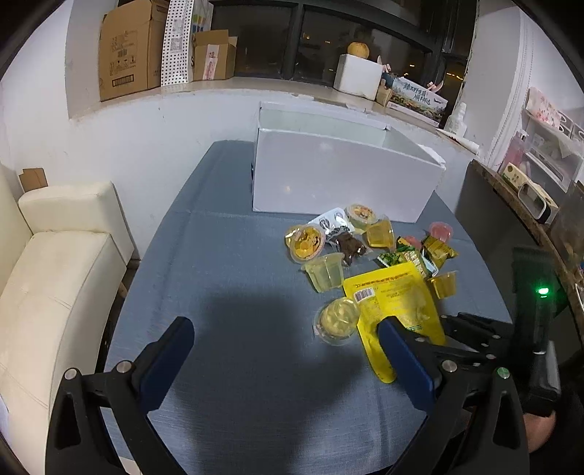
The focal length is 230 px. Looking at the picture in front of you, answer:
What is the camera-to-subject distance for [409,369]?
7.1 centimetres

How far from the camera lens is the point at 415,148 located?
0.33 metres

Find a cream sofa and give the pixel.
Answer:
(55,278)

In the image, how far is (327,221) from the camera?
298 mm

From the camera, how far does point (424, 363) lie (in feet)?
0.21

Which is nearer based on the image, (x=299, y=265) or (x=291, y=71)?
(x=299, y=265)

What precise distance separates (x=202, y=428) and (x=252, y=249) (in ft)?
0.64

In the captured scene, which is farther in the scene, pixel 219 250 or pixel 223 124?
pixel 223 124

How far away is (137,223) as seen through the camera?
2.255 feet

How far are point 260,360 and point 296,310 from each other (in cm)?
6.1

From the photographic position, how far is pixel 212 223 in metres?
0.28

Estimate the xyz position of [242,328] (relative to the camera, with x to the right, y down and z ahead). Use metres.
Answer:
(-0.041, 0.068, 0.194)

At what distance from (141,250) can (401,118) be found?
107.3cm

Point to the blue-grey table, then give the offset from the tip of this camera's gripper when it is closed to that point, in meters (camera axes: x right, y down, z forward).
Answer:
(234,256), offset (-0.060, -0.031, 0.118)

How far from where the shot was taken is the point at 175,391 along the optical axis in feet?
0.47

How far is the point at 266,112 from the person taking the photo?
0.37 m

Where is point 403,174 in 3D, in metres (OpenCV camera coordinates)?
(0.164, -0.111, 0.276)

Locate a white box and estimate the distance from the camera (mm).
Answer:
[343, 179], 277 mm

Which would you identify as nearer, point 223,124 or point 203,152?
point 223,124

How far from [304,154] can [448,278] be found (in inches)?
9.41
